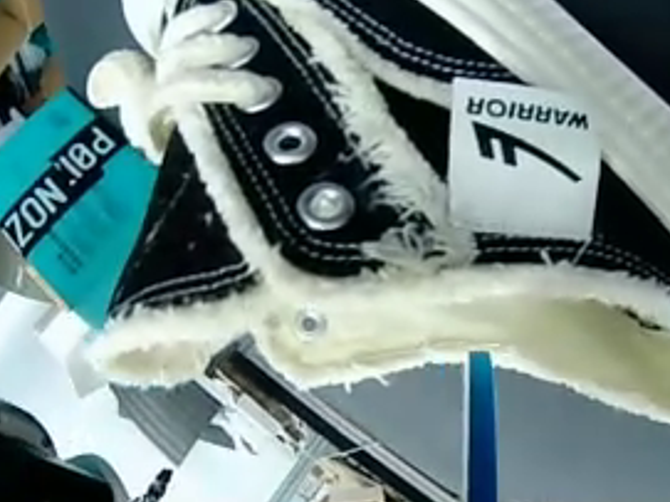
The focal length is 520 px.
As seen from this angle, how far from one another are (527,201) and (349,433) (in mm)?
1322

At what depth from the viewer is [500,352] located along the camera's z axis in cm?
16.3

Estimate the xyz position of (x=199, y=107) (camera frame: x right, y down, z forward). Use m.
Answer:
(-0.034, -0.036, 0.122)

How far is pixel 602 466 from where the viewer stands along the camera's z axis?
300 mm

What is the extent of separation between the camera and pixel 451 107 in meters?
0.12

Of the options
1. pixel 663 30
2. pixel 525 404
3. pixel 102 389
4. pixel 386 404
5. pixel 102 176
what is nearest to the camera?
pixel 663 30

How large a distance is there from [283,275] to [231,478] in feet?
10.23

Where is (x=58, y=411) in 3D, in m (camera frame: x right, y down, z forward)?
(-1.846, 0.873, 2.918)

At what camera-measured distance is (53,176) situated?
464 millimetres

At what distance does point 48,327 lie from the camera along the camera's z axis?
3045mm

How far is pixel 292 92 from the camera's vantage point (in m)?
0.12

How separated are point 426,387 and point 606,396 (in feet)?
0.90

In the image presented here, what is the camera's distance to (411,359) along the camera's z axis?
6.58 inches

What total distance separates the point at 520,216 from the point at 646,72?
6.1 centimetres

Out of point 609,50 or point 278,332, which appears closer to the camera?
point 609,50

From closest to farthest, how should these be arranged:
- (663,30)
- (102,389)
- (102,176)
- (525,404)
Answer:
(663,30), (525,404), (102,176), (102,389)

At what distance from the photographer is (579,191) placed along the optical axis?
0.358 feet

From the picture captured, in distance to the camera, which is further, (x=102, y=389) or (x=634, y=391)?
(x=102, y=389)

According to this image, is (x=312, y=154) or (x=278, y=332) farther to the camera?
(x=278, y=332)

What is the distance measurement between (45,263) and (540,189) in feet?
1.47

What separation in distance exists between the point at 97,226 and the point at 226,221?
1.307 feet

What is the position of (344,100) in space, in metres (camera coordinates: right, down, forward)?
(0.001, -0.035, 0.117)

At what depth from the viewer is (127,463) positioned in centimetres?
291.2
